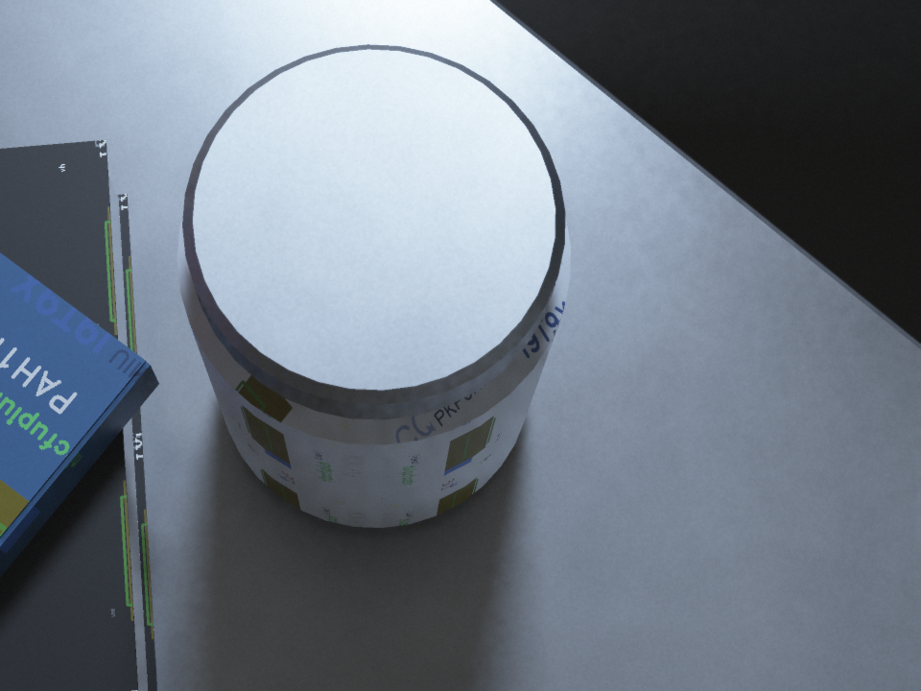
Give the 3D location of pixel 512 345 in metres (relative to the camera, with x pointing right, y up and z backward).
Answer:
(0.009, 0.000, -0.290)

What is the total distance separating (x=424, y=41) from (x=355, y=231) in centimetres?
14.4

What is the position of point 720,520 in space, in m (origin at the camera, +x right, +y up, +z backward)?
(0.060, -0.041, -0.394)

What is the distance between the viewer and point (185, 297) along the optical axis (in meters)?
0.31

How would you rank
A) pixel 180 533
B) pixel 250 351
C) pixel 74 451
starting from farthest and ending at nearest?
pixel 180 533
pixel 74 451
pixel 250 351

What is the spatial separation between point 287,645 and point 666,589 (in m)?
0.09

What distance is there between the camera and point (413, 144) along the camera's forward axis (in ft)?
0.97

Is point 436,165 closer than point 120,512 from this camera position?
Yes

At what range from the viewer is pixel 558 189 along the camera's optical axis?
0.30 metres

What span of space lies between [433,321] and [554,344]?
11.9 centimetres

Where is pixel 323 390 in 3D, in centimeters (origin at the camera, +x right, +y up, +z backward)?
(-2.3, -0.7, -28.5)

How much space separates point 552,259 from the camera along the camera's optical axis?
29.3cm

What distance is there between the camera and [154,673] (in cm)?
37.7

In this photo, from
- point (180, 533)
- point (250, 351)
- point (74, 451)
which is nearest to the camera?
point (250, 351)

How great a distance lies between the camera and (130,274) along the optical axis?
0.40 metres

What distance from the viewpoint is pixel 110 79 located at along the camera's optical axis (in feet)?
1.37

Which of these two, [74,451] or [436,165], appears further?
[74,451]

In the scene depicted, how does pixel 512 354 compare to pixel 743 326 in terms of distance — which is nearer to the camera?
pixel 512 354

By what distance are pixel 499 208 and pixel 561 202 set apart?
11 millimetres

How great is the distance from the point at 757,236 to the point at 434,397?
0.15m

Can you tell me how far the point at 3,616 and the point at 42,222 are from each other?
0.09m

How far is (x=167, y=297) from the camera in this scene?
402 millimetres

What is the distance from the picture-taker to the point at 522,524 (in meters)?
0.39
